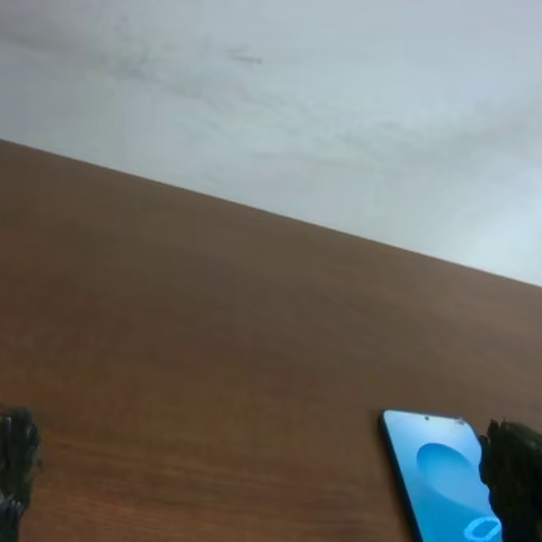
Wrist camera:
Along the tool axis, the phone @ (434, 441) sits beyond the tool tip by 18.6cm.
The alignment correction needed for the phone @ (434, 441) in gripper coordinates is 11.8cm right and 18.8cm down.
